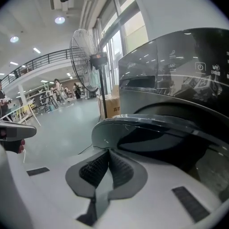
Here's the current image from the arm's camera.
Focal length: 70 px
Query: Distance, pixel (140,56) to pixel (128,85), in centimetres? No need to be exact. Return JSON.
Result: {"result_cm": 11}
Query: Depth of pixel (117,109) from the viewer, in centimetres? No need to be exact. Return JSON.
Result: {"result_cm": 131}
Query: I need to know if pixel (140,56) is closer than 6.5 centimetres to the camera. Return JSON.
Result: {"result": false}
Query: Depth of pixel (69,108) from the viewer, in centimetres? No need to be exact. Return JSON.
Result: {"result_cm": 264}
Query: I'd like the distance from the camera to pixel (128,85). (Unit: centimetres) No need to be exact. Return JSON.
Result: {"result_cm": 24}
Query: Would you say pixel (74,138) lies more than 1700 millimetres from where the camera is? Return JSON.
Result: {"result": false}
